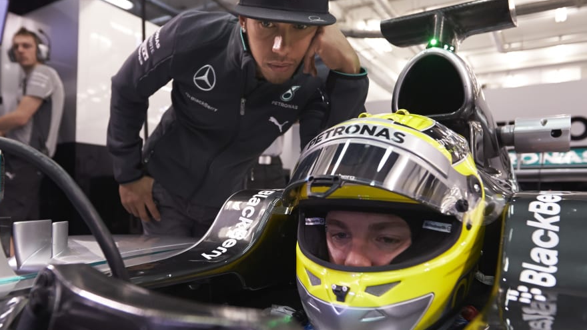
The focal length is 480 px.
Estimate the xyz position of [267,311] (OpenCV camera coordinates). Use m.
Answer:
(-0.06, 0.31, 0.99)

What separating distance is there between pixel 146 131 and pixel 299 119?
1.90 feet

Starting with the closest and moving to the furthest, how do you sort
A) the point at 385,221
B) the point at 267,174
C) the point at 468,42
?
the point at 385,221, the point at 267,174, the point at 468,42

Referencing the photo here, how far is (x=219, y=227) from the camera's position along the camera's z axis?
1134mm

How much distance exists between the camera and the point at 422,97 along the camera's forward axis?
4.39ft

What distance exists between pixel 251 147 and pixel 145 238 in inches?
20.6

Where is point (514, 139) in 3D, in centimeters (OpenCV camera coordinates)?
(60, -7, 137)

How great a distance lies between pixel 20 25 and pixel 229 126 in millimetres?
2848

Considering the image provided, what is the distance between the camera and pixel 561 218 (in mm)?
857

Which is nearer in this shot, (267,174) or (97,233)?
(97,233)

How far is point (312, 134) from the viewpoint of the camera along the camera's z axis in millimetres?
1706

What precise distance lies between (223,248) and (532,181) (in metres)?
2.71

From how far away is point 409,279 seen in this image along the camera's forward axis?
2.43ft

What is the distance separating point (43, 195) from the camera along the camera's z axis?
2803mm

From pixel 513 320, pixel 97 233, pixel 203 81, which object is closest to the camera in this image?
pixel 97 233

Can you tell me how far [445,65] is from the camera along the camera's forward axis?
4.19 ft

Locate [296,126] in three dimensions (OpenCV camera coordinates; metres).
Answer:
(0.02, -0.50, 6.29)

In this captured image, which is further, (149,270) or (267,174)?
(267,174)

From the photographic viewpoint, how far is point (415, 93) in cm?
134

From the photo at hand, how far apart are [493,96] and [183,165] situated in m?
4.07

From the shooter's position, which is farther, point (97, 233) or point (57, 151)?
point (57, 151)

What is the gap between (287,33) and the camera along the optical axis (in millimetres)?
1290

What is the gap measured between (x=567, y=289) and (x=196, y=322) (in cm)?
65
